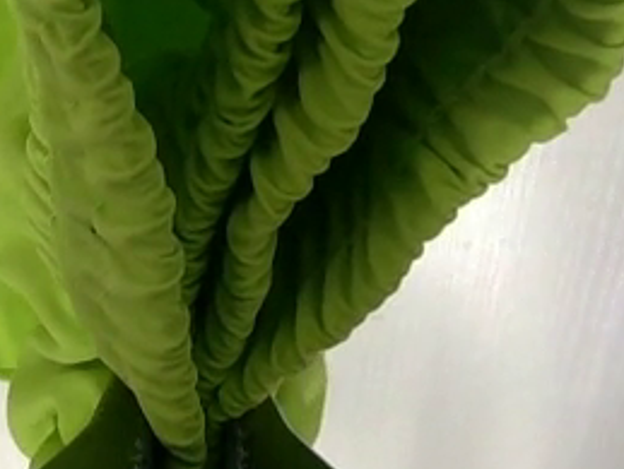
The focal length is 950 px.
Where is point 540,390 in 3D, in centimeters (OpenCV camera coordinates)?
(8.9, 6.2, 38.3)

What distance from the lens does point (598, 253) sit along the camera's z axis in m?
0.36

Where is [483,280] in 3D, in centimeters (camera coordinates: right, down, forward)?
(6.3, 1.7, 36.1)

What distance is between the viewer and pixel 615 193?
347 millimetres

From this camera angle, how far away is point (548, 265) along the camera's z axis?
0.36m

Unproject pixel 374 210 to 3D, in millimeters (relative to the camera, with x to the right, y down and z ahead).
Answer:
(8, -3, 123)

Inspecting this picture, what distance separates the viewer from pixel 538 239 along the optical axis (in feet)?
1.16

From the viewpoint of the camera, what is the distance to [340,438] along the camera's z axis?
39.1cm

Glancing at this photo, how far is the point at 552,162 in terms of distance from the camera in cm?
34.1

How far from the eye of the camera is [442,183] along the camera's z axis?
0.396 feet

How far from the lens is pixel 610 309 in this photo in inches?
14.48

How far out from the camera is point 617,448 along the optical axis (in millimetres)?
396
